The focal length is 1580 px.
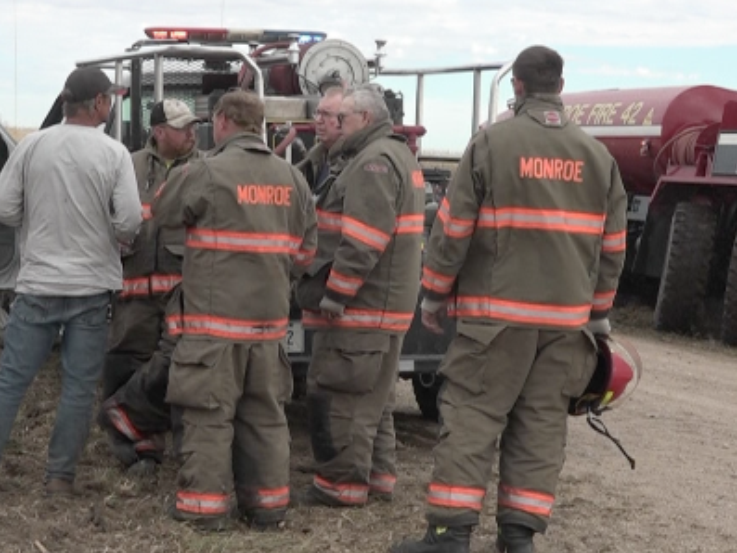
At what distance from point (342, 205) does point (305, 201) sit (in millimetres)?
282

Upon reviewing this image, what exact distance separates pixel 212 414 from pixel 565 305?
152 centimetres

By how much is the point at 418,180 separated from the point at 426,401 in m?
2.41

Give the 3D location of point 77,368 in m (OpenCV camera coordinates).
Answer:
(-1.26, 0.40, 6.87)

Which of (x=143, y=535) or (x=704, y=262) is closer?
(x=143, y=535)

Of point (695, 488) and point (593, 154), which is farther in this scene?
point (695, 488)

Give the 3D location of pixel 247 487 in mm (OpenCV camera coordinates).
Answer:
(-499, 870, 6561)

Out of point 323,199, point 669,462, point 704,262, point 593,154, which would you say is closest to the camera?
point 593,154

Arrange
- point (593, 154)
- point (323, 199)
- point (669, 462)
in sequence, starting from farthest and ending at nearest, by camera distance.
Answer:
point (669, 462)
point (323, 199)
point (593, 154)

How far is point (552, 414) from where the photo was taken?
6071 mm

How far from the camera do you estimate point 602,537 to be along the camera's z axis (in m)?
6.62

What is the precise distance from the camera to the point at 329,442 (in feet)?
22.7

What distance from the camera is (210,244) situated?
20.9ft

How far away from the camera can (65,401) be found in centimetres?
690

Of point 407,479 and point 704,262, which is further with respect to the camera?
point 704,262

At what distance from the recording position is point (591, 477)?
7.85m

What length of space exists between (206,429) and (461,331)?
3.78 ft

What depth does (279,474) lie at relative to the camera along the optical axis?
6.56 meters

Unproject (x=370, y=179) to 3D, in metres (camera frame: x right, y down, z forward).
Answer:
(0.01, -0.41, 6.64)

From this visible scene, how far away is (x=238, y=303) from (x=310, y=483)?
1.47 metres

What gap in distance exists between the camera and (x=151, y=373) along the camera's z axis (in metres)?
7.08

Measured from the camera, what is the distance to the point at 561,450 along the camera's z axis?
20.1 ft

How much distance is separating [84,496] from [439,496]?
1.85 metres
